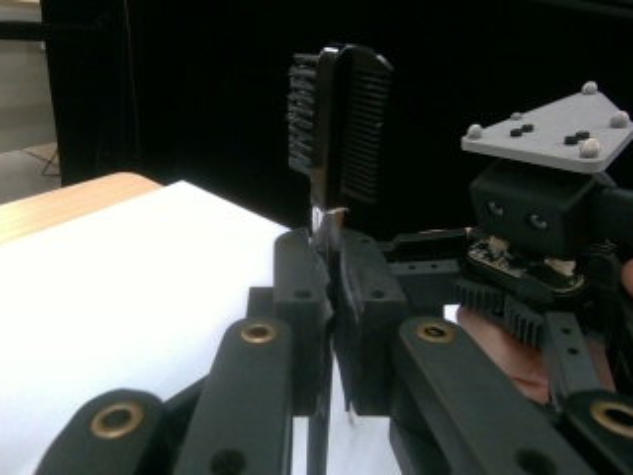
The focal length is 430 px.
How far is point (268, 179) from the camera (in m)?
1.22
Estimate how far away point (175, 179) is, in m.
1.42
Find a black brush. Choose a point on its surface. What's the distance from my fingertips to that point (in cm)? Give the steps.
Where the fingertips would meet: pixel (320, 262), depth: about 11.2 cm
Black brush: pixel (347, 173), depth: about 9.4 cm
Ahead = object depth - fingertip depth = 9.4 - 11.2 = -1.8 cm
Right of the fingertips: about 0.4 cm
Down from the fingertips: about -2.1 cm
Distance = sqrt(ahead^2 + right^2 + down^2) = sqrt((-1.8)^2 + 0.4^2 + (-2.1)^2) = 2.8 cm
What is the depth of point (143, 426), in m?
0.05
